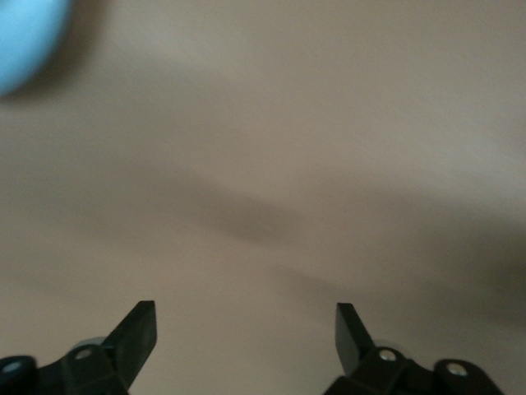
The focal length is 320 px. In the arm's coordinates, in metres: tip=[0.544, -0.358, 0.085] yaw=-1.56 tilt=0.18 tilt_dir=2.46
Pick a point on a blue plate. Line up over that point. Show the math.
Blue plate: at (34, 25)
Spot straight below the gripper: (265, 253)
Error right in the picture ≈ -0.153 m
Error up in the picture ≈ 0.169 m
Picture right, in the arm's axes = (cos(yaw), sin(yaw)) = (cos(-1.56), sin(-1.56)) = (0.011, -1.000)
Picture up, in the arm's axes = (-sin(yaw), cos(yaw)) = (1.000, 0.011)
Move = error right · picture right + error up · picture up = -0.153 · (0.011, -1.000) + 0.169 · (1.000, 0.011) = (0.167, 0.155) m
New position = tip + move = (0.544, -0.358) + (0.167, 0.155) = (0.711, -0.203) m
Length of the move = √(0.167² + 0.155²) = 0.228 m
Lined up to begin with (within 0.02 m)? 0.228 ≥ 0.02, so no
